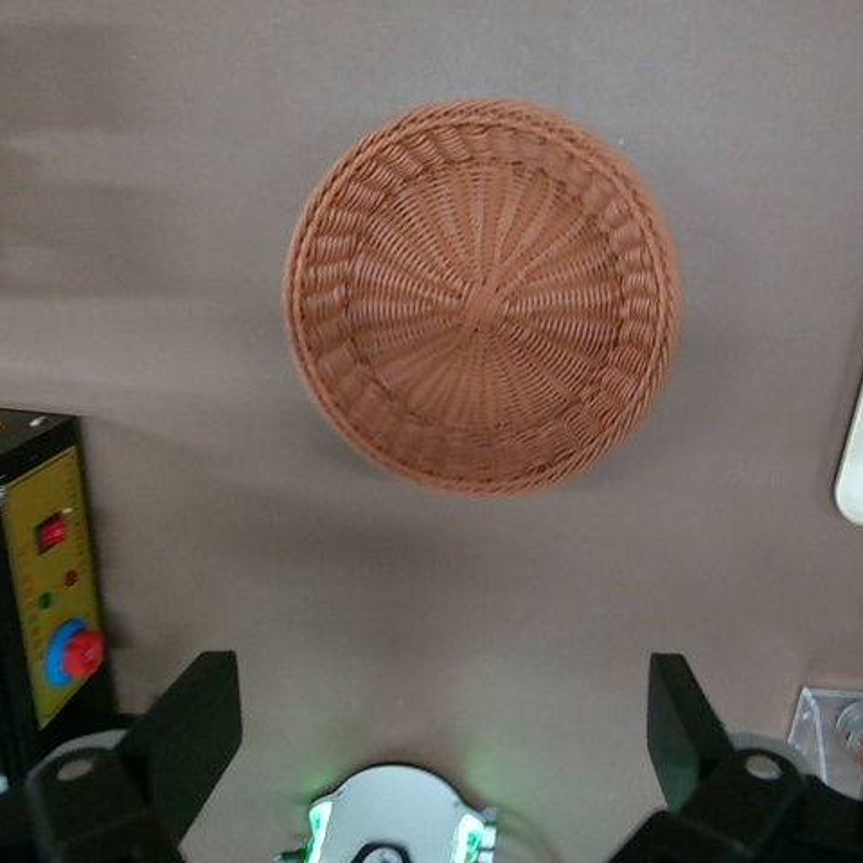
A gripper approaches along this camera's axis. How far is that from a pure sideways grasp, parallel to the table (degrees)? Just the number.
69

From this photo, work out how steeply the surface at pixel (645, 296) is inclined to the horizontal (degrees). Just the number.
56

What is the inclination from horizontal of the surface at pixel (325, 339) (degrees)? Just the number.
55

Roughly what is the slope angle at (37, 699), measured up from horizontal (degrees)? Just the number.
80

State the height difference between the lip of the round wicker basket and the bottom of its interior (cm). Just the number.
4.3

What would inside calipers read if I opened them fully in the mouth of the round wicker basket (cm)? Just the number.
27.4

